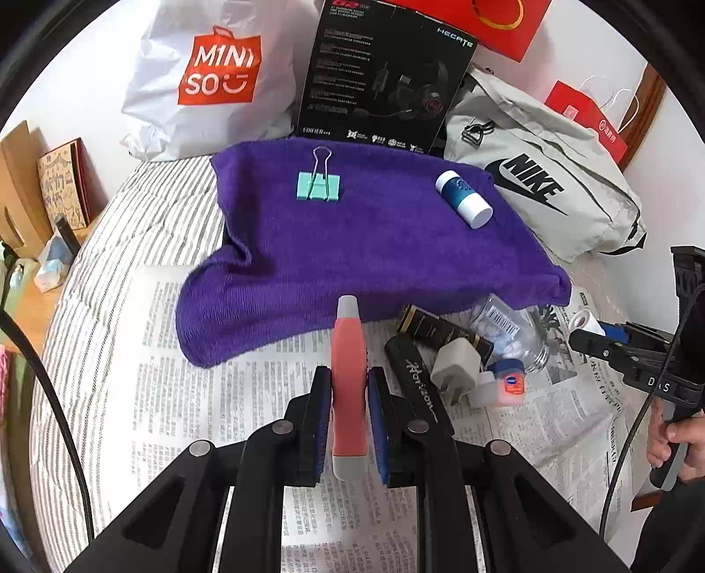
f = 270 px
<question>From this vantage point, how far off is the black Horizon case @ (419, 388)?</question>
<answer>approx. 16.3 centimeters</answer>
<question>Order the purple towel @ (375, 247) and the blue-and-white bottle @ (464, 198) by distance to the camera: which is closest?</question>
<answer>the purple towel</answer>
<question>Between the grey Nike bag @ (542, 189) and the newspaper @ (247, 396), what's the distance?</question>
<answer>approx. 43.3 centimeters</answer>
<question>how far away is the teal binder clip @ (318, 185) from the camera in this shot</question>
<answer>approx. 24.3 centimeters</answer>
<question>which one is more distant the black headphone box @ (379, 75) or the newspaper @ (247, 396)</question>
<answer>the black headphone box</answer>
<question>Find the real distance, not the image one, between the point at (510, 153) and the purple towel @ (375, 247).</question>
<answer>approx. 28.1 centimeters</answer>
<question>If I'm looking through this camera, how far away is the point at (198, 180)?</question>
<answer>approx. 24.6 centimeters</answer>
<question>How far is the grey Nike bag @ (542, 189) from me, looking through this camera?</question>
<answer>approx. 29.1 centimeters</answer>
